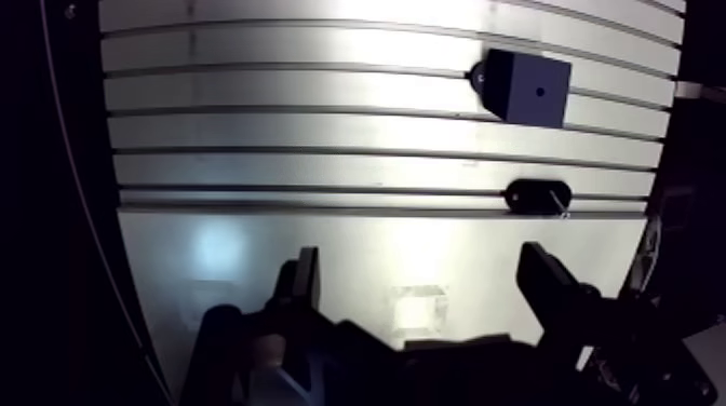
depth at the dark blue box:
15.6 inches
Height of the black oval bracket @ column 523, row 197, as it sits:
1.2 inches
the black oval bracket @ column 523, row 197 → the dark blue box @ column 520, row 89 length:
6.7 inches
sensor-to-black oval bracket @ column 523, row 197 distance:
20.2 inches
